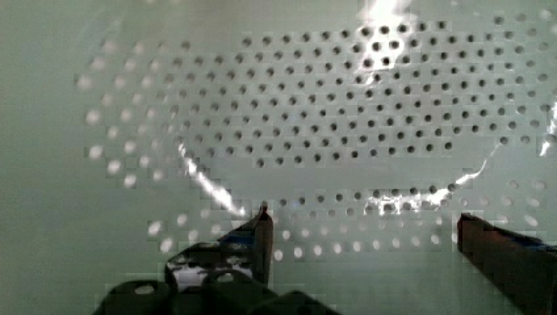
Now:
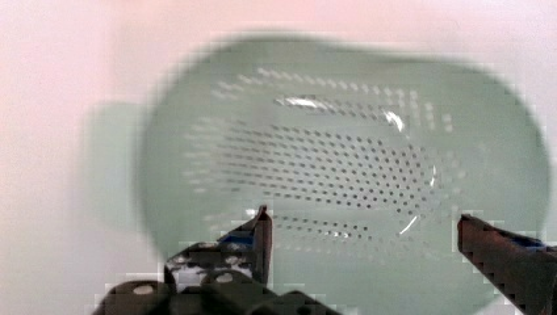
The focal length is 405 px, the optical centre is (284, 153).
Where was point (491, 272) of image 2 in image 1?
on the gripper
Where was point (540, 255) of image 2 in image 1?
on the gripper
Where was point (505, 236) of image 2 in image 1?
on the gripper
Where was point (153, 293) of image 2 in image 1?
on the gripper
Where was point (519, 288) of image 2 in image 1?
on the gripper
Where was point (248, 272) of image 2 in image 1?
on the gripper
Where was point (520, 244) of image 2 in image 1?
on the gripper
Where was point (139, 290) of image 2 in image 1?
on the gripper
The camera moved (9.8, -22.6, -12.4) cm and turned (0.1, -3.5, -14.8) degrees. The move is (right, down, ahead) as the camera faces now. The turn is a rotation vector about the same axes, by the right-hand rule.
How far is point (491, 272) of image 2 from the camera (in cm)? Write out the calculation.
Match in image 1: it moves with the camera, so can't triangulate
Depth: about 14.7 cm
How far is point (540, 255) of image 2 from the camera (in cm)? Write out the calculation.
Match in image 1: it moves with the camera, so can't triangulate
Depth: about 12.2 cm
